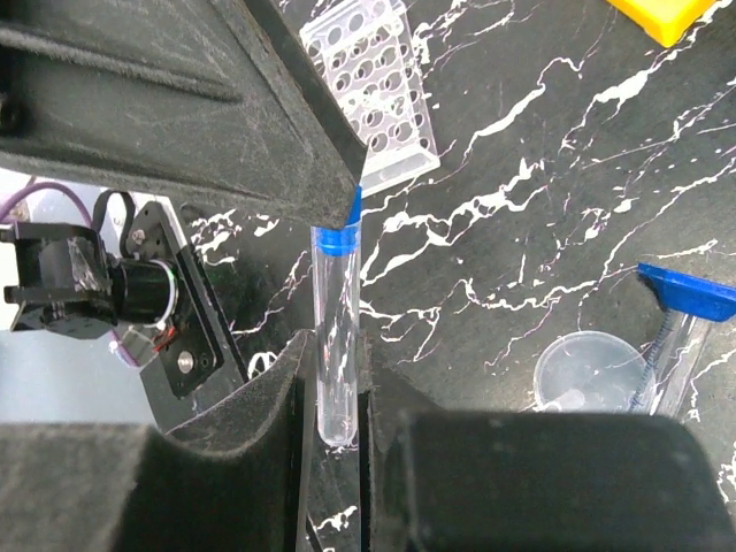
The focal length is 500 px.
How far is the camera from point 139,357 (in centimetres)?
50.9

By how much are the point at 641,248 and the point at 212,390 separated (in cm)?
35.9

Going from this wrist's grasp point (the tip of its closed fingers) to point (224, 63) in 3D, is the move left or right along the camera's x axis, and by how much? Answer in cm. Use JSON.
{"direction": "left", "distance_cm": 2.0}

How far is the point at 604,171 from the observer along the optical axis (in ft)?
0.95

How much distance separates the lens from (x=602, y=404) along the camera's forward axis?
0.28 m

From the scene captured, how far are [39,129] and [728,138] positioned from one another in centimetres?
30.3

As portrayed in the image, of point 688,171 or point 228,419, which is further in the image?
point 688,171

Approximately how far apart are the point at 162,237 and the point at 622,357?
42.5 centimetres

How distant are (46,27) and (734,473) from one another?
32.1cm

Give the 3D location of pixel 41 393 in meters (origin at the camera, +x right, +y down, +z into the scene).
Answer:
(-0.411, 0.149, 0.617)

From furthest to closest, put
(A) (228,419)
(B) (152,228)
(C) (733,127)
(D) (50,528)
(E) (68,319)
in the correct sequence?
(B) (152,228) → (E) (68,319) → (C) (733,127) → (A) (228,419) → (D) (50,528)

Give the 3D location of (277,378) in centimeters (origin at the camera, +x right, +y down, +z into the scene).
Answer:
(-1.8, 2.1, 10.0)

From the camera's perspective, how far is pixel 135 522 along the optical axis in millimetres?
34

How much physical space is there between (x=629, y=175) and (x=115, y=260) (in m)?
0.40

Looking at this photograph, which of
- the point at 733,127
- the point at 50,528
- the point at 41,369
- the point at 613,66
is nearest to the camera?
the point at 50,528

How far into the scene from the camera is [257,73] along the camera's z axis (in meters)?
0.10

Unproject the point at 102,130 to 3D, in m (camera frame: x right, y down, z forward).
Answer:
(-0.056, -0.031, 0.104)

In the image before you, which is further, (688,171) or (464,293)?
(464,293)

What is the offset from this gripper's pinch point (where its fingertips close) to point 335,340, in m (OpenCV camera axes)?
(0.000, 0.000, -0.003)

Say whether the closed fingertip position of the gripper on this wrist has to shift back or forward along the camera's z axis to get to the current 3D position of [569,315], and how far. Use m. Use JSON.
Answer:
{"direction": "forward", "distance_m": 0.144}

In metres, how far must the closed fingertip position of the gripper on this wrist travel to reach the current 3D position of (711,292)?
0.17

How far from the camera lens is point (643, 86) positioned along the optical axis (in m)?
0.28

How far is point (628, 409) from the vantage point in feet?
0.89

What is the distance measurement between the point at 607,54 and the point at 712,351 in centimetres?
17.7

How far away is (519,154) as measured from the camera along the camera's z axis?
31.7 centimetres

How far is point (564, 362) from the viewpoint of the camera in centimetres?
29.2

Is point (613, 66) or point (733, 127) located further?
point (613, 66)
